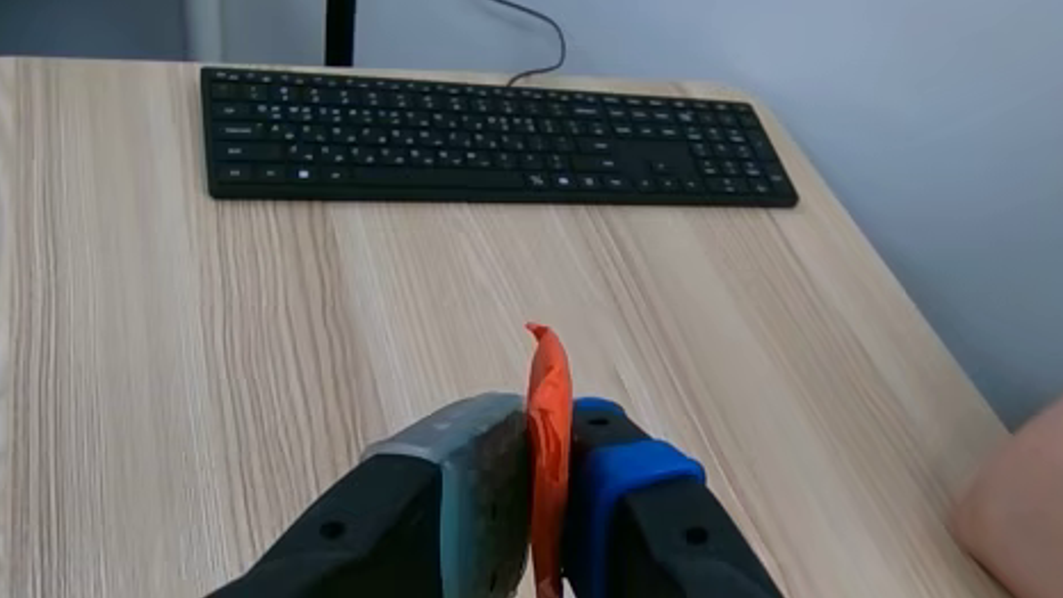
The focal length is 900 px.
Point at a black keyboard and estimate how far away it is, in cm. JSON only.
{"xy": [286, 135], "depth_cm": 56.3}
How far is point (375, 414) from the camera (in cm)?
46.9
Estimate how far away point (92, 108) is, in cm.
55.3
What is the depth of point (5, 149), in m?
0.513
